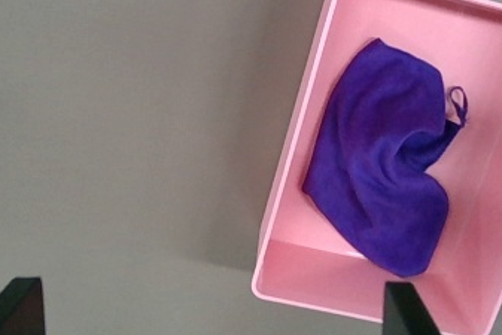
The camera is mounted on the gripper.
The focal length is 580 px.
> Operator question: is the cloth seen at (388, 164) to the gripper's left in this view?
No.
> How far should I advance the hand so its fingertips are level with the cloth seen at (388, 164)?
I'd say 405 millimetres.
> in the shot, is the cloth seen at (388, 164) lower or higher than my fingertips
The cloth seen at (388, 164) is higher in the shot.
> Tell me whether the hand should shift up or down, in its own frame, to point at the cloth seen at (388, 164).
You'd move down.
